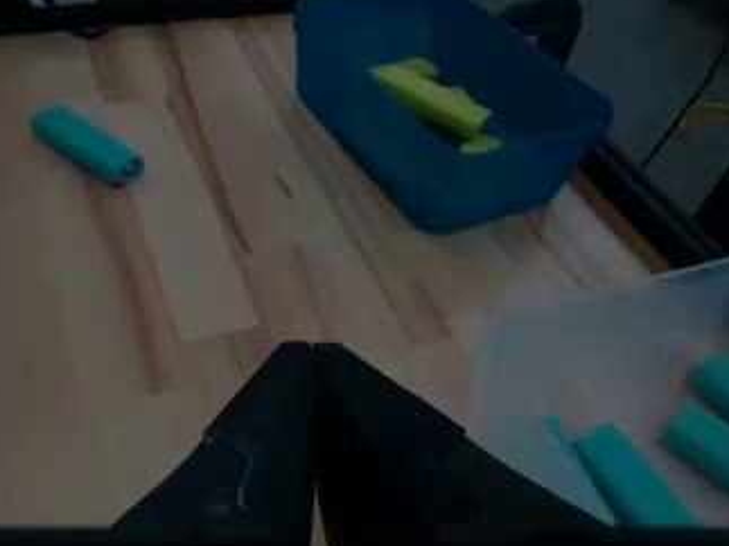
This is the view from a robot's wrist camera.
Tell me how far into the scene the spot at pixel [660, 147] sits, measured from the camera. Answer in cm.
216.6

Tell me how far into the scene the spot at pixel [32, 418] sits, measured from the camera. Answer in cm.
30.2

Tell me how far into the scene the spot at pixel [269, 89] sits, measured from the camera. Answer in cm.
51.1

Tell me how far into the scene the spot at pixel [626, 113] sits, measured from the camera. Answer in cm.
230.6

